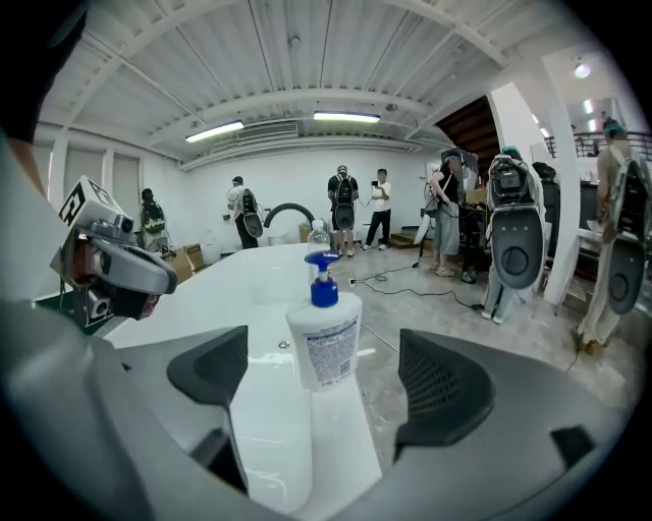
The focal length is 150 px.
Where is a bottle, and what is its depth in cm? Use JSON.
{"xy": [324, 323], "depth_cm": 14.7}
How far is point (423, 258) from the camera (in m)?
2.430
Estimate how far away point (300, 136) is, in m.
3.090
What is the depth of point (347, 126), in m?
2.940
